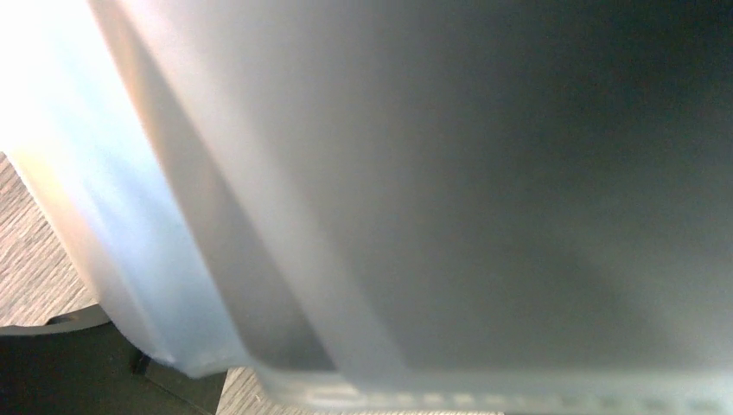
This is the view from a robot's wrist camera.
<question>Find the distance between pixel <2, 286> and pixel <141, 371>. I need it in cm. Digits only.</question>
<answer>10.7</answer>
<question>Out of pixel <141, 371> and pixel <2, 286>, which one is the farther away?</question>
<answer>pixel <2, 286></answer>
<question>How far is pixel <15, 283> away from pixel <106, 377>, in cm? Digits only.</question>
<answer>11.1</answer>
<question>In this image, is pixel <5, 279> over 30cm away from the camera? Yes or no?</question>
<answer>No</answer>
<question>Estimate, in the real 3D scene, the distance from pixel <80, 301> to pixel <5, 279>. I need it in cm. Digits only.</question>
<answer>2.7</answer>
